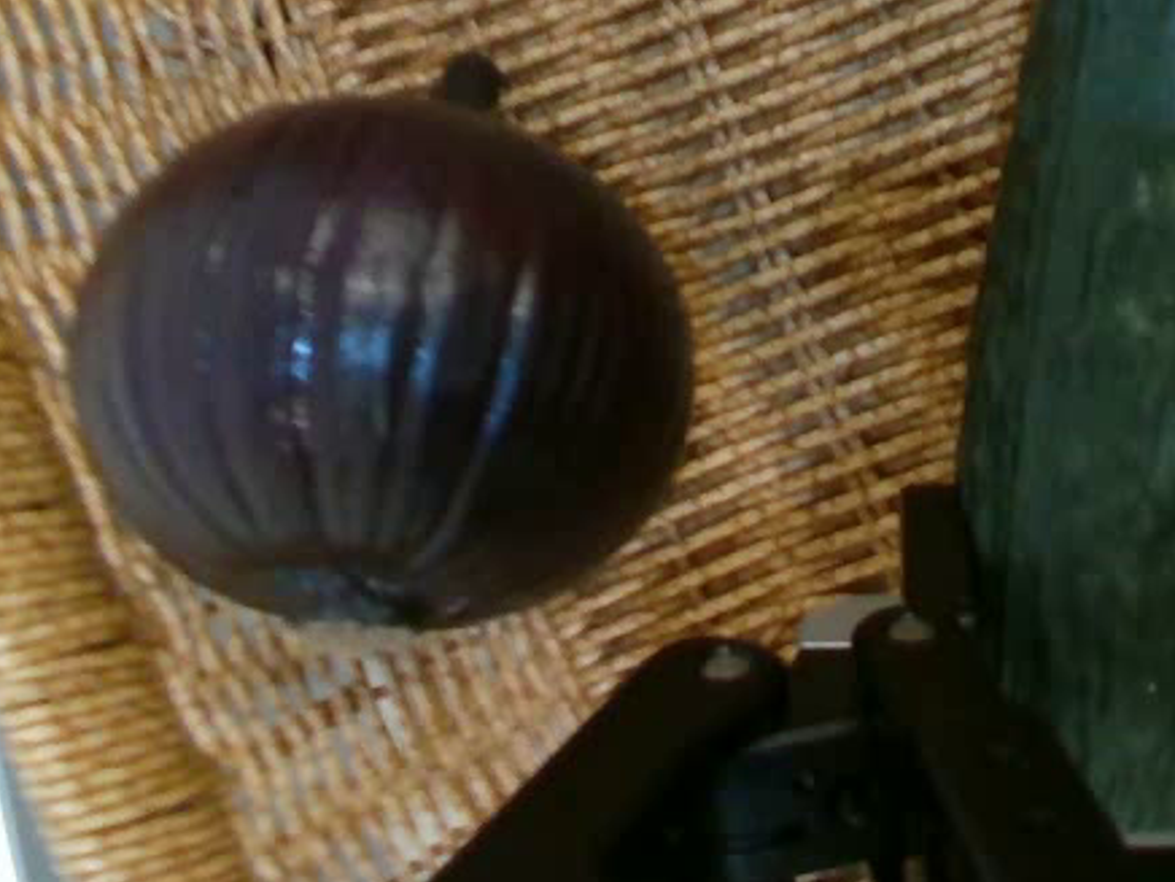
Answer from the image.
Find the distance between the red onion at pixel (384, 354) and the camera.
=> The camera is 8 inches from the red onion at pixel (384, 354).
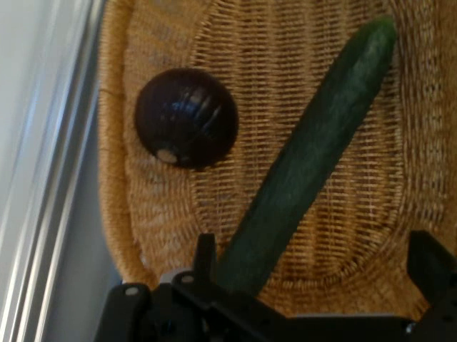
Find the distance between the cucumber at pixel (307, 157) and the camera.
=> The camera is 12 inches from the cucumber at pixel (307, 157).
